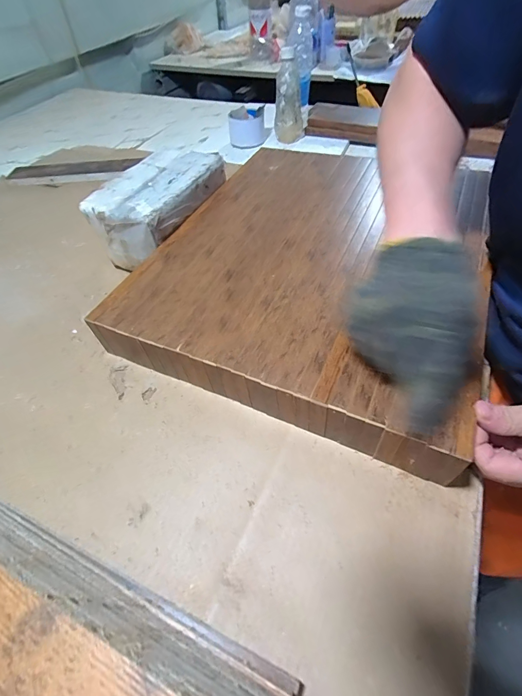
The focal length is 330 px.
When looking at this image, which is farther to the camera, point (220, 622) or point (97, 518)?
point (97, 518)

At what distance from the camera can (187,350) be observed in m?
0.328

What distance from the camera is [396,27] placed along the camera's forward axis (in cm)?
124.0

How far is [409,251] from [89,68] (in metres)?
1.488

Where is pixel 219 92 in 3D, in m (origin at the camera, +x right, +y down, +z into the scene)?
(-0.162, -0.995, 1.301)

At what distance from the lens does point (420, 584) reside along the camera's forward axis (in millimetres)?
246

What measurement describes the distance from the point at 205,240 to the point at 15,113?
1.037 meters

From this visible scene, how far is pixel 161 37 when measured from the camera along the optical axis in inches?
55.54

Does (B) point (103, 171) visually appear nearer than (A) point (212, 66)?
Yes

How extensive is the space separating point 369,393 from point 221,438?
150mm

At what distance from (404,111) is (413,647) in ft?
1.413

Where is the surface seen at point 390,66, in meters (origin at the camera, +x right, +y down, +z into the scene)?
(0.438, -0.947, 1.123)

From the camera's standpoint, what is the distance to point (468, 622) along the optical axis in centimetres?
23.5

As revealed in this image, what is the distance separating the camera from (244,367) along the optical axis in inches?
12.17

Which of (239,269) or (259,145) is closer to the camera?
(239,269)

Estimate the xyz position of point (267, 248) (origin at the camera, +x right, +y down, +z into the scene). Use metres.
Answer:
(0.008, -0.125, 0.419)

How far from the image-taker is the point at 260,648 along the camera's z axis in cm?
23.1

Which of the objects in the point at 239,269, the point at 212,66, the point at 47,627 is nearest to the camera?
the point at 47,627

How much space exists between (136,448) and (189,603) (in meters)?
0.142

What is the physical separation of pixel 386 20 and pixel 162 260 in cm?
149.7

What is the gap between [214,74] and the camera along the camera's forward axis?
134.1cm

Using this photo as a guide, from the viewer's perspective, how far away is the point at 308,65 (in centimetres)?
71.9

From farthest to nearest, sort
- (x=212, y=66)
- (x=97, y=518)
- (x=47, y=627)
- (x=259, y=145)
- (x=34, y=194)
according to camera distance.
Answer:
(x=212, y=66), (x=259, y=145), (x=34, y=194), (x=97, y=518), (x=47, y=627)
